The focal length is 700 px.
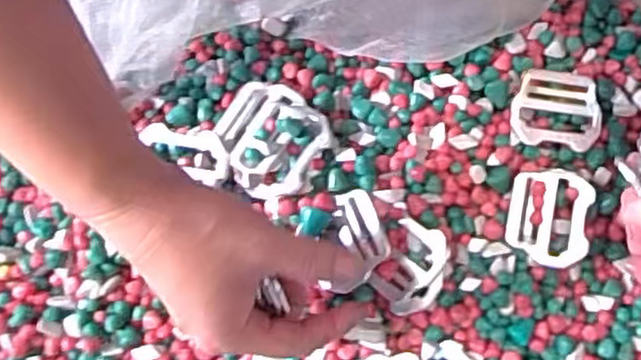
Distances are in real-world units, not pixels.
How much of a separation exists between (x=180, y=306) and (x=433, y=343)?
154mm

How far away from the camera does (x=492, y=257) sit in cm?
41.0

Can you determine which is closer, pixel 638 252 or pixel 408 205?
pixel 638 252

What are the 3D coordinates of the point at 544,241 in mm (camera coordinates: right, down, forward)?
(133, 36, 402)

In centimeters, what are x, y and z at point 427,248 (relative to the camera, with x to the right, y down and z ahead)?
(6.3, 3.9, 40.5)

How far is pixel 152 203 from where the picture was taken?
1.018ft

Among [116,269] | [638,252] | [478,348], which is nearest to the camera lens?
[638,252]

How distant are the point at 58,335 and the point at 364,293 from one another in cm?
18.8

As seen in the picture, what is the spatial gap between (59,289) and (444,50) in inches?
11.05

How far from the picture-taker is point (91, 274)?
0.450 metres

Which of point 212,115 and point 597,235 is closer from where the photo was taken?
point 597,235

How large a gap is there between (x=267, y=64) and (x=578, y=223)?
22.3 centimetres

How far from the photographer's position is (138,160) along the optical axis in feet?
1.021

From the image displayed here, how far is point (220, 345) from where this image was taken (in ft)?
1.095

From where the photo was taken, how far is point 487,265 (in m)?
0.410

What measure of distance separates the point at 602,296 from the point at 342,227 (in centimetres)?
16.2

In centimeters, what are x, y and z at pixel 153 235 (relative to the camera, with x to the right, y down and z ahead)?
(-6.8, 2.2, 31.1)

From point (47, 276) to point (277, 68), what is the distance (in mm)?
191

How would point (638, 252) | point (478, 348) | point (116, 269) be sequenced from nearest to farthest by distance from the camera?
point (638, 252), point (478, 348), point (116, 269)

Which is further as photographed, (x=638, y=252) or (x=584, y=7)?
(x=584, y=7)

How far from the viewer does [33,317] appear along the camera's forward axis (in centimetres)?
45.9

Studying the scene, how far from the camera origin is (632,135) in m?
0.426

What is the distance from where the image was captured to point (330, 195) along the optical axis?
42.4 cm
